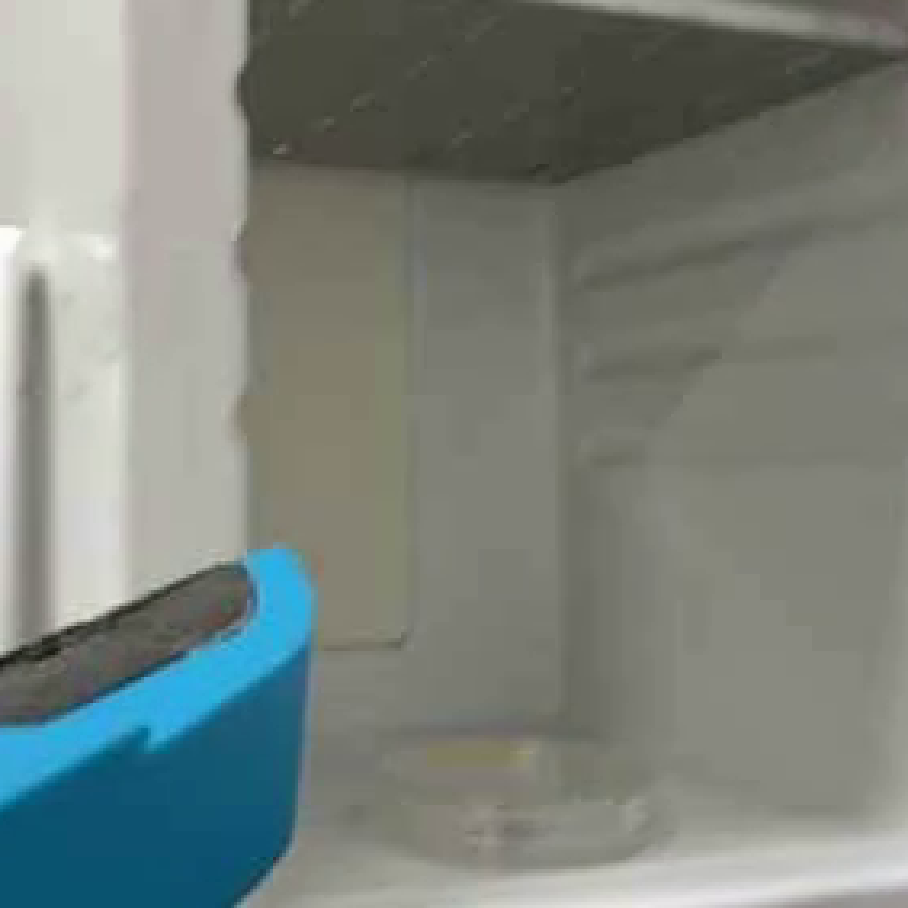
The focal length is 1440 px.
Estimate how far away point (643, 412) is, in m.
0.625
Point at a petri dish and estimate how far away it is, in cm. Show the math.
Position in the image: (470, 797)
Edge pixels: (376, 800), (652, 800)
Size in pixels = 652 − 376 = 276 px
Physical size ≈ 9.4 cm
Distance = focal length × physical size ÷ size in pixels = 1440 × 9.4 ÷ 276 = 49.0 cm
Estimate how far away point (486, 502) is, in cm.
65.6
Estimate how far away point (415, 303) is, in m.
0.657
